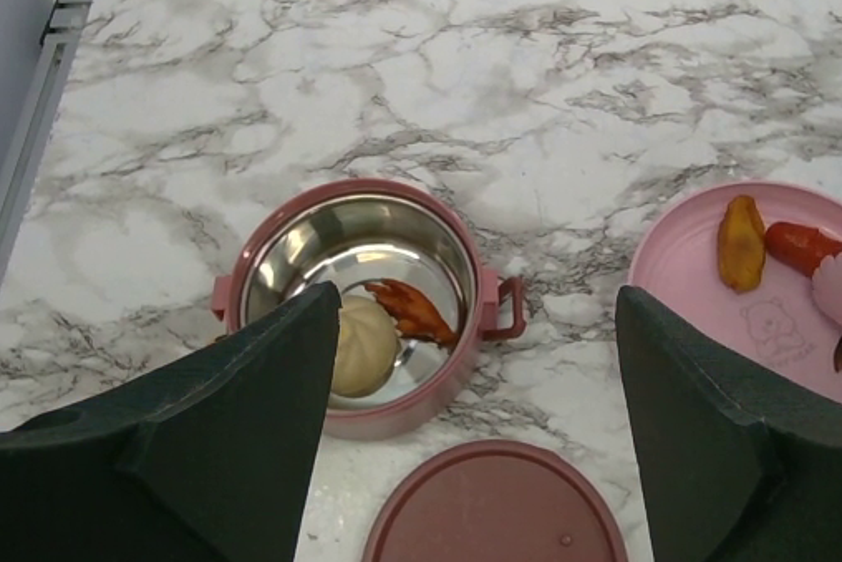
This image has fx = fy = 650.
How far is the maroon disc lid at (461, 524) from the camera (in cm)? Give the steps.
Real span ≈ 13.3 cm
Edge pixels: (375, 524), (615, 524)
Span in the image = 615 - 375 = 240 px
Distance from the camera = focal length · real span / span in the image = 650 · 13.3 / 240 = 36.0 cm
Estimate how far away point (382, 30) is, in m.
0.548
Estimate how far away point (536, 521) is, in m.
0.365
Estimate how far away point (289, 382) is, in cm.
11.4
